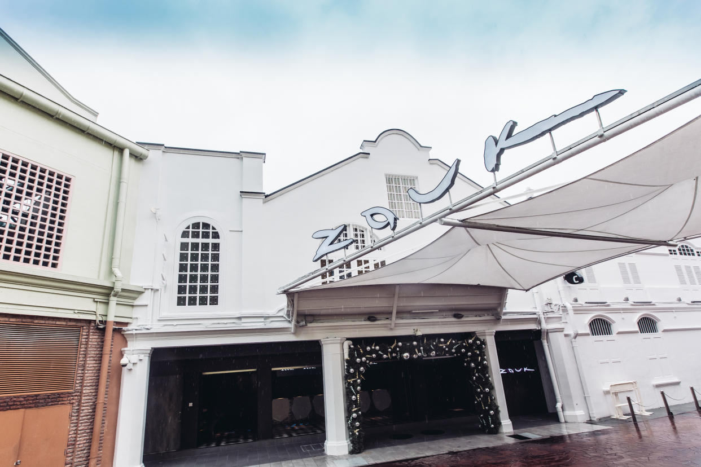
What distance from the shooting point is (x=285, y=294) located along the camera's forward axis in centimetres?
1123

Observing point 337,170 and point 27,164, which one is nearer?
point 27,164

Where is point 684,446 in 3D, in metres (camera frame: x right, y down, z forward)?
(8.20, 5.22, 9.49)

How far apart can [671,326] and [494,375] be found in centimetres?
922

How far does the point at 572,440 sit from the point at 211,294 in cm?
1132

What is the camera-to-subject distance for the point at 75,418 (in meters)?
9.20

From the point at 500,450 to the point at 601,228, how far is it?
21.9 ft

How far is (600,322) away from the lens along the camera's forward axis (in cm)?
1530

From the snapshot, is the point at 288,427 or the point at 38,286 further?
the point at 288,427

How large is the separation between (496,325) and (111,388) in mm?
11905

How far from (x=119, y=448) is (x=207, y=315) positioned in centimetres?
373

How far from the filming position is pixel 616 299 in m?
15.9

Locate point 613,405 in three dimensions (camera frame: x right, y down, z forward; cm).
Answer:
(955, 623, 1405)

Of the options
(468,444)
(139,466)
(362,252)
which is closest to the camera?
(362,252)

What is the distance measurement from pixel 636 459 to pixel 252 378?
11460mm

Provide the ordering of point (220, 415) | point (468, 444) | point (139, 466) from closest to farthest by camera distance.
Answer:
1. point (139, 466)
2. point (468, 444)
3. point (220, 415)

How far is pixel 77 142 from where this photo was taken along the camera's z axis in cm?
1055

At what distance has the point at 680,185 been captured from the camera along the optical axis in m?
6.71

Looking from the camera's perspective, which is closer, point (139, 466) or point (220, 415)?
point (139, 466)

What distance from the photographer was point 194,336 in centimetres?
1089

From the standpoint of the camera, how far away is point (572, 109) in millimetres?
5164

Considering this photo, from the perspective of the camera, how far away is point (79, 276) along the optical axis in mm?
9570

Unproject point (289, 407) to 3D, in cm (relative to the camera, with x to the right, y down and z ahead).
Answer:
(-244, 700, 1558)
